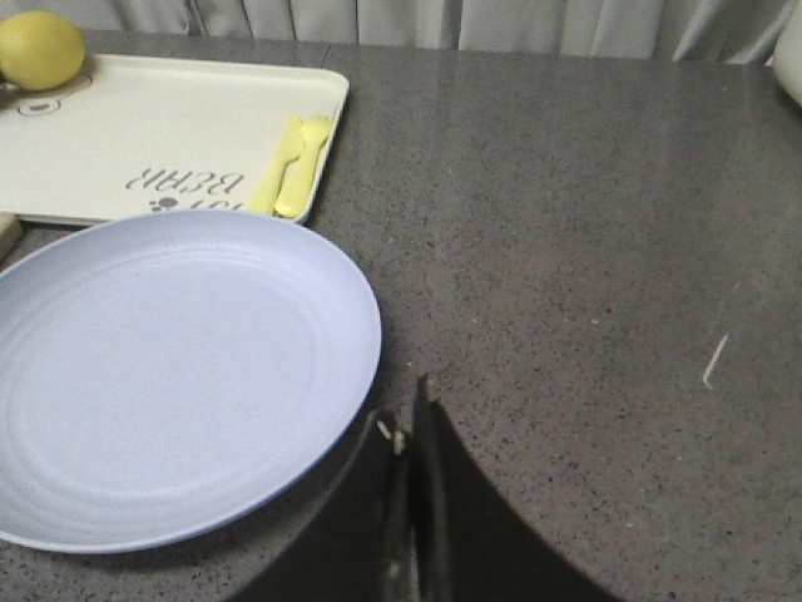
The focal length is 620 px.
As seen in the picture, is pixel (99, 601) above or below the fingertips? below
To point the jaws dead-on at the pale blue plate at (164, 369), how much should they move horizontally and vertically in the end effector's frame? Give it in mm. 133 to the left, then 93 down
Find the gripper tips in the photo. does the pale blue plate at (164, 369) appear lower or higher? higher
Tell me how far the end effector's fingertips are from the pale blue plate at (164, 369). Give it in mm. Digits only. 263
